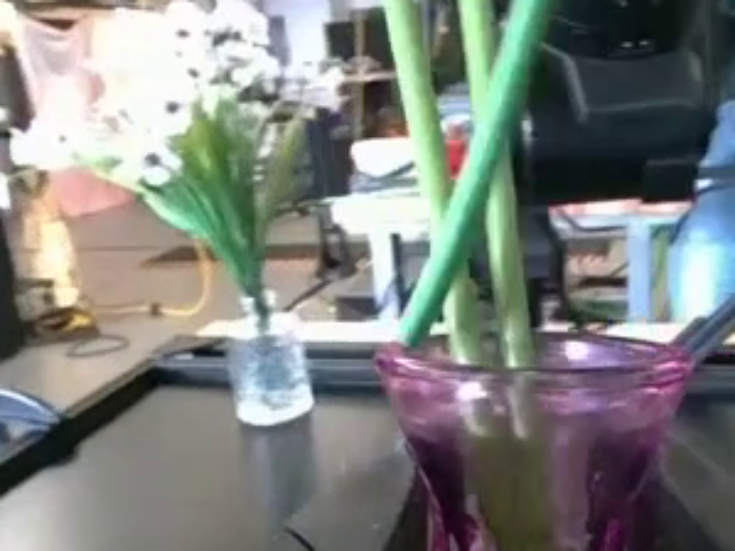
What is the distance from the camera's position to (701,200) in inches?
67.82

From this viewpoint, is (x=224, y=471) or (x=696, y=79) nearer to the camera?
(x=696, y=79)

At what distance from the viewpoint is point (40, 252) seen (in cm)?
446.1

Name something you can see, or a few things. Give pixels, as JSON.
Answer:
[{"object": "purple glass vase", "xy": [529, 498]}]

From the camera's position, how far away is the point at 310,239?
16.721 ft

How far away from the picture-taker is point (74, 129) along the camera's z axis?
0.589 meters

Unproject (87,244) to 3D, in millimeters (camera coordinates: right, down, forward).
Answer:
(-1814, -188, 5473)

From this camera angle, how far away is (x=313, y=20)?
16.212 ft

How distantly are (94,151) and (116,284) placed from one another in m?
4.573

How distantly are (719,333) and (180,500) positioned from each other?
44.5cm

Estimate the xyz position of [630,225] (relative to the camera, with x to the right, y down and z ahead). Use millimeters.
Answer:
(583, -111, 1720)

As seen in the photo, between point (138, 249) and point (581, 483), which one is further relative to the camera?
point (138, 249)

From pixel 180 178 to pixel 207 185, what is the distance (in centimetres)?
1.9

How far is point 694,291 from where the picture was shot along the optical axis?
178.5 centimetres

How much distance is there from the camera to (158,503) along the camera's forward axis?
57.8 centimetres

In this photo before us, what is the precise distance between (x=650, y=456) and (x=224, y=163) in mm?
540

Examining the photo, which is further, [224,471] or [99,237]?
[99,237]

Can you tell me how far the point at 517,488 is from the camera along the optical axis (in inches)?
3.32
